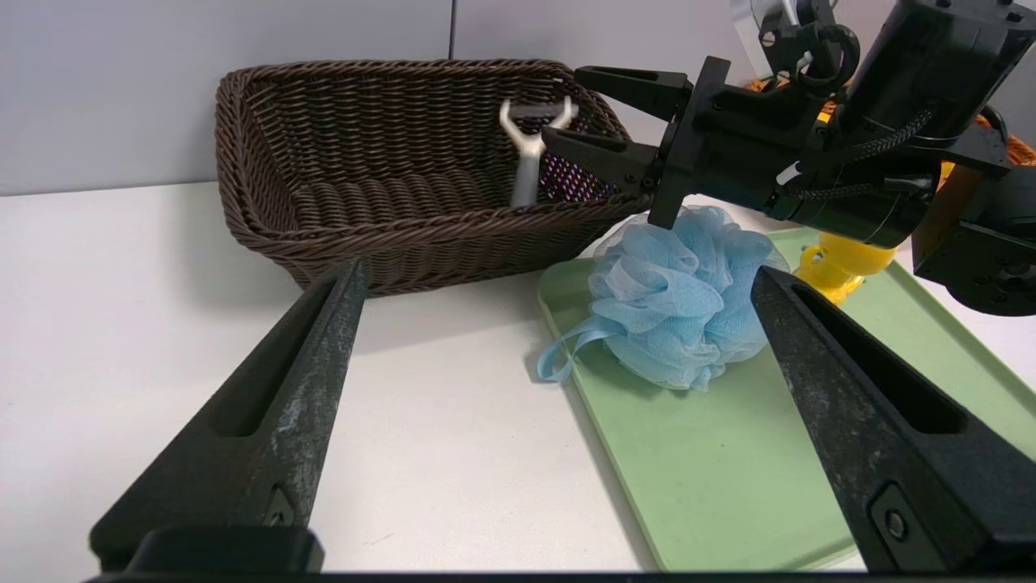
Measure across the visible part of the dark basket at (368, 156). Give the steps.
Real size ≈ 19.1 cm
Edge pixels: (431, 61), (435, 287)
Size in pixels = sqrt((435 - 431)^2 + (287 - 61)^2) = 226 px
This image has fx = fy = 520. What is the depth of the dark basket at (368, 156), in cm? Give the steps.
Depth = focal length * real size / size in pixels = 520 * 19.1 / 226 = 43.9 cm
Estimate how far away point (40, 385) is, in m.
0.320
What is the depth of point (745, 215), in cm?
55.1
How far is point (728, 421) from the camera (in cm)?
37.8
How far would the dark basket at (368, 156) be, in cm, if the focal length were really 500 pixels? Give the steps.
Depth = focal length * real size / size in pixels = 500 * 19.1 / 226 = 42.3 cm
